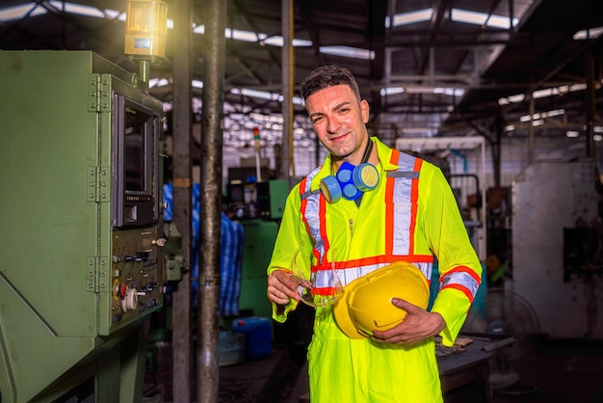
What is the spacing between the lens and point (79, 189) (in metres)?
2.18

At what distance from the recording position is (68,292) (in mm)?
2186

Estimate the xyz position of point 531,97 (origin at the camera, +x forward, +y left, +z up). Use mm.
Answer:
(11234, -4312, 1944)

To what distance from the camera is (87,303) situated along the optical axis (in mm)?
2178

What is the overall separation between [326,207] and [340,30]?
26.5 feet

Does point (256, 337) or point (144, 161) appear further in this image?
point (256, 337)

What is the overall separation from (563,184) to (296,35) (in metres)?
5.16

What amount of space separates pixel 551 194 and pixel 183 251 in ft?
15.6

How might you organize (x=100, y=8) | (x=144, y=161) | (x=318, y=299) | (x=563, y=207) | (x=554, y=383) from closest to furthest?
(x=318, y=299) → (x=144, y=161) → (x=554, y=383) → (x=563, y=207) → (x=100, y=8)

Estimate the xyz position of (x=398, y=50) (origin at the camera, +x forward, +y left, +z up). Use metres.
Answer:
(12.15, -1.97, 3.06)

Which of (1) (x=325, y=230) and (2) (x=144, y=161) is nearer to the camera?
(1) (x=325, y=230)

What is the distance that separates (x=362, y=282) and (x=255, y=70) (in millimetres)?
11580

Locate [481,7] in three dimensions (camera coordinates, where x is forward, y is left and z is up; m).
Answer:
(9.10, -2.73, 2.95)

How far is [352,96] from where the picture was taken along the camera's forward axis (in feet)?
6.08

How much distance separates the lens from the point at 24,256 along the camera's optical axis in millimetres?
2186

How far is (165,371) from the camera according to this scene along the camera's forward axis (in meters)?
5.42

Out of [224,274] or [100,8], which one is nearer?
[224,274]

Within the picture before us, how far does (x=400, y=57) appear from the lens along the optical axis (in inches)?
495

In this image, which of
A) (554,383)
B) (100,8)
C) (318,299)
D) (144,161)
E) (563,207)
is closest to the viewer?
(318,299)

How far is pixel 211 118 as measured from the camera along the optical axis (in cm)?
309

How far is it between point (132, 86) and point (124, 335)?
1114 mm

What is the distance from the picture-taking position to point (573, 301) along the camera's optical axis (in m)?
6.53

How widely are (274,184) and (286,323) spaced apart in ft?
4.66
